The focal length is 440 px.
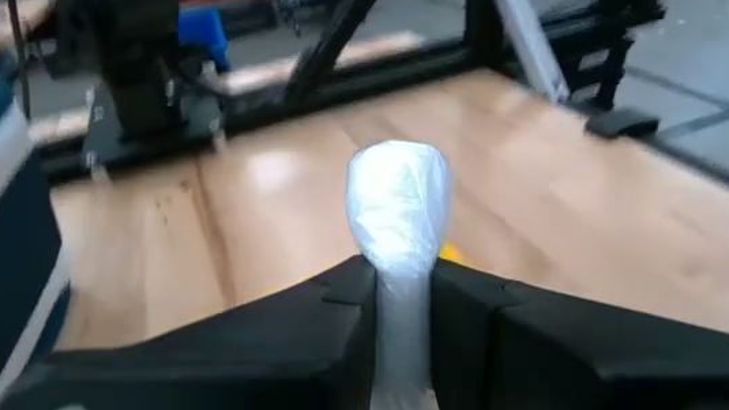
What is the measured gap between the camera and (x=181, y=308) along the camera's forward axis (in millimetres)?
263

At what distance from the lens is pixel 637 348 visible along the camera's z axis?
0.147ft

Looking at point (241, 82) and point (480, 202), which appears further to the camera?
point (241, 82)

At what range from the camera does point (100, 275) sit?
29.1 cm

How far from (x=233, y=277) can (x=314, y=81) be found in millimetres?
233

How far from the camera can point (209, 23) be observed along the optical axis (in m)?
1.698

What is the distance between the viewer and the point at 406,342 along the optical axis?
0.304 feet

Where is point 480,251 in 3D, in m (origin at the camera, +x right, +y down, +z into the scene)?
(0.072, 0.029, 0.276)

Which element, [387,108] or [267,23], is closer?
[387,108]

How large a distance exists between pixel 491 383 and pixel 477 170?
0.296 m

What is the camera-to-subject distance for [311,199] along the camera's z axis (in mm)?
338

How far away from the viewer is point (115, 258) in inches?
12.03

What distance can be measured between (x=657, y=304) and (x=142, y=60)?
1.330ft

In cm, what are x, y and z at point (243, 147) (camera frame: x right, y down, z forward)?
(-11.5, -5.4, 41.6)

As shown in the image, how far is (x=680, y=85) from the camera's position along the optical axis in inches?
85.99

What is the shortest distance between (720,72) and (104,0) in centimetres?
282.6

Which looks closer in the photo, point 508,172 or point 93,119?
point 508,172

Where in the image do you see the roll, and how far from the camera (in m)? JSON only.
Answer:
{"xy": [397, 213], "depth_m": 0.099}
